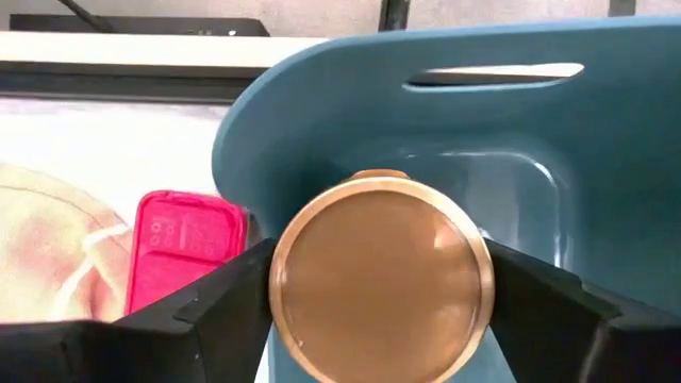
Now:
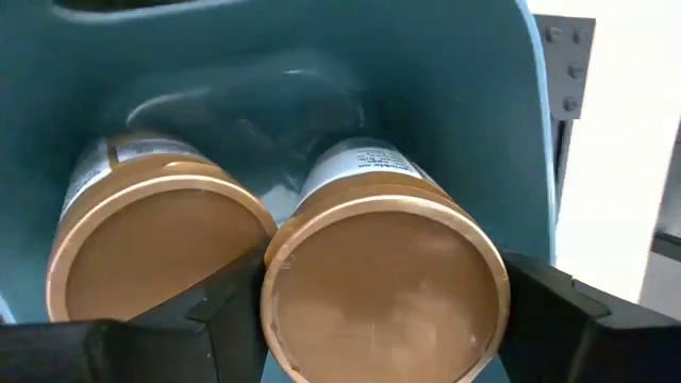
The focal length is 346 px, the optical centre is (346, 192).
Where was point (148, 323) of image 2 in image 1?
on the gripper
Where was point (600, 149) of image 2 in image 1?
out of view
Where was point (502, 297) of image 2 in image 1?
on the gripper
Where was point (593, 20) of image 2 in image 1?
out of view
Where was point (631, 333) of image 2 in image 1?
on the gripper
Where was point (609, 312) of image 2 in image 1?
on the gripper
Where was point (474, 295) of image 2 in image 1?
moved
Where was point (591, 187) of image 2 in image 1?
out of view
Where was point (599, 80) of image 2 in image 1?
out of view
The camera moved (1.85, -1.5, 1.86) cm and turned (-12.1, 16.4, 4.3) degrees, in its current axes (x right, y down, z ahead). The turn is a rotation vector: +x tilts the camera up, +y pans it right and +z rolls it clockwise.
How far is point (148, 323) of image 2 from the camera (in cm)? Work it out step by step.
Match in image 1: it moves with the camera, so can't triangulate
Depth by eye: about 5.7 cm
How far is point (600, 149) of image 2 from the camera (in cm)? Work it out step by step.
Match in image 1: out of view, so can't triangulate
Depth by eye: about 24.6 cm
